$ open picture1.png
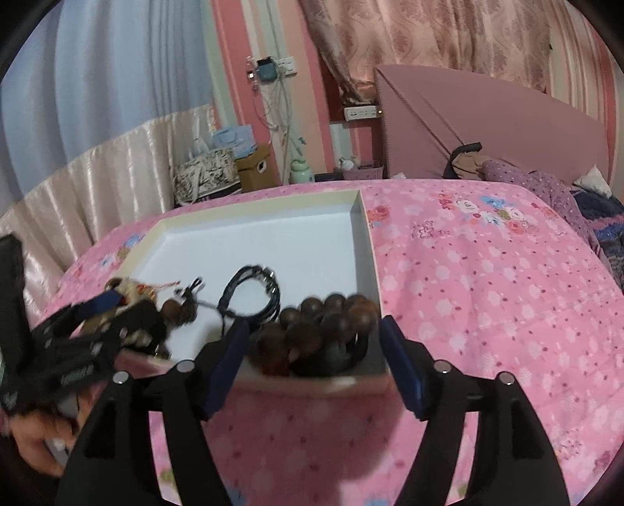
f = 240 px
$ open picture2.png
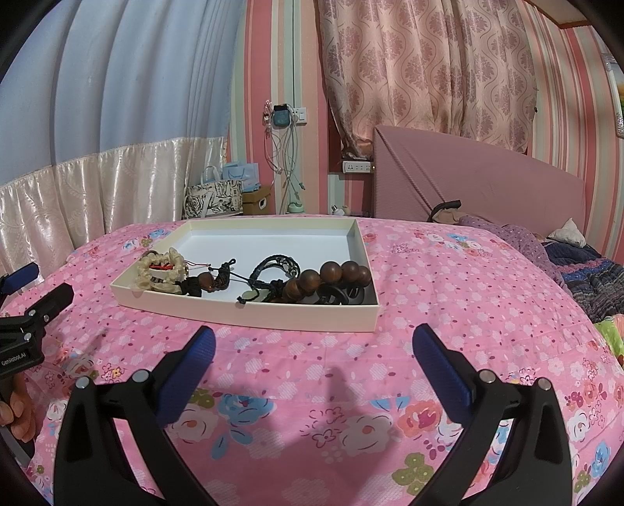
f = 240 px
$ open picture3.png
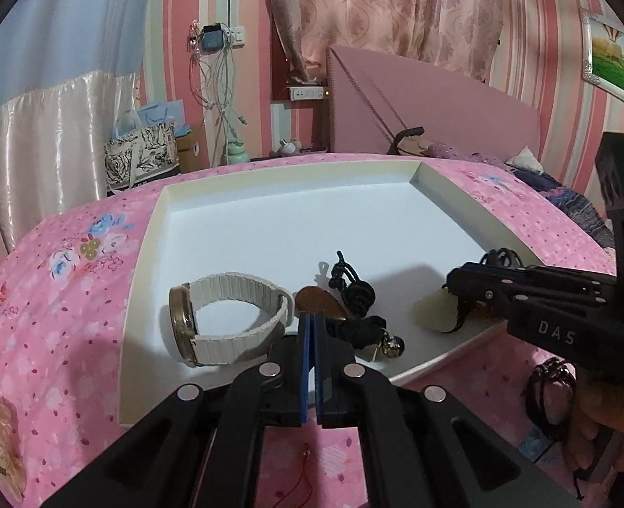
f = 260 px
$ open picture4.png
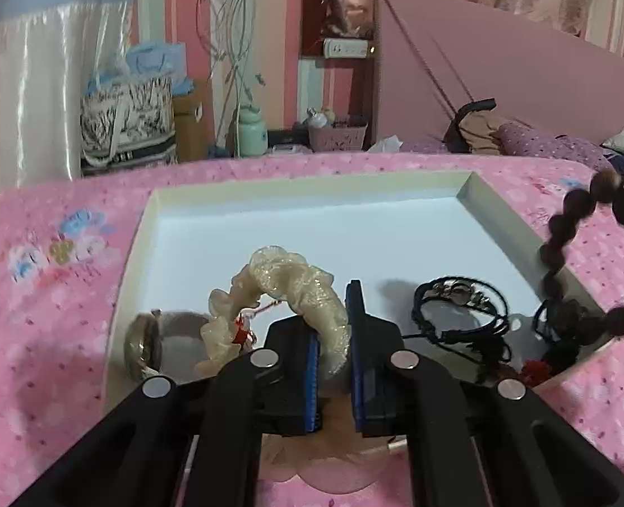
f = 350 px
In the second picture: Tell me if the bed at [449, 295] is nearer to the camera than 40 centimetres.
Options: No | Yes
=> Yes
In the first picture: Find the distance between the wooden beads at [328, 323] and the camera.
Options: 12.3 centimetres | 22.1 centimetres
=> 12.3 centimetres
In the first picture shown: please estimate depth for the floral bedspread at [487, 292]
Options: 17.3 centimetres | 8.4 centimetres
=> 17.3 centimetres
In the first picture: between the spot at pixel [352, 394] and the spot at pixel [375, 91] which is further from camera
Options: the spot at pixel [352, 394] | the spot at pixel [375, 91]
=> the spot at pixel [375, 91]
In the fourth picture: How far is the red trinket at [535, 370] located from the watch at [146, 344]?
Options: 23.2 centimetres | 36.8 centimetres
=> 23.2 centimetres
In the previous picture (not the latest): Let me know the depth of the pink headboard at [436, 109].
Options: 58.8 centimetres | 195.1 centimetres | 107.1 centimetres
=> 107.1 centimetres
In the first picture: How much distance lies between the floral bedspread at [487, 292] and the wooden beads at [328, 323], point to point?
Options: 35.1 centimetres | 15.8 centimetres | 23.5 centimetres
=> 15.8 centimetres
